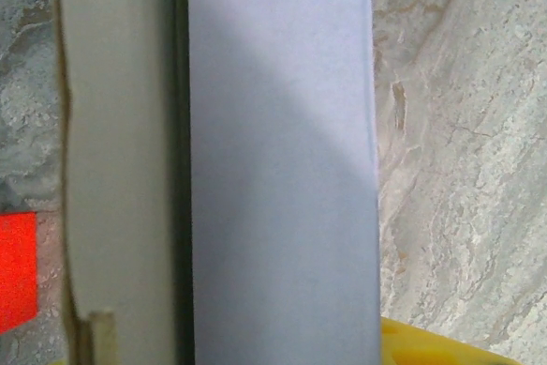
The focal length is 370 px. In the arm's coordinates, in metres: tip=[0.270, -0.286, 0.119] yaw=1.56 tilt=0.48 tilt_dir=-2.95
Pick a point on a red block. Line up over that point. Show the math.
Red block: pixel (2, 240)
Where the gripper would land: (277, 332)
Error right in the picture ≈ -0.147 m
Error up in the picture ≈ 0.014 m
Picture right, in the arm's axes = (cos(yaw), sin(yaw)) = (cos(1.56), sin(1.56)) = (0.011, 1.000)
Picture up, in the arm's axes = (-sin(yaw), cos(yaw)) = (-1.000, 0.011)
Move = error right · picture right + error up · picture up = -0.147 · (0.011, 1.000) + 0.014 · (-1.000, 0.011) = (-0.016, -0.147) m
Goal = tip + move = (0.270, -0.286) + (-0.016, -0.147) = (0.254, -0.433) m
Length of the move = √((-0.016)² + (-0.147)²) = 0.148 m
Lined up to begin with (within 0.02 m)? 0.148 ≥ 0.02, so no
